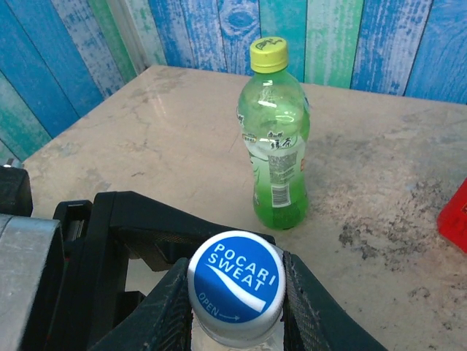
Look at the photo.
**If the wrist camera rolled 180 degrees about its lens axis, on which side of the red bottle at x=453, y=216 would the green bottle at x=273, y=110 appear, right or left?**
right

**Does the left half of the photo contain less or more of the red bottle at x=453, y=216 than the right half?**
less

**Suppose a haze effect is added that grows stronger toward the bottom of the picture; which of the yellow-green cap at x=268, y=51 or the red bottle at x=453, y=216 looks hazier?**
the red bottle

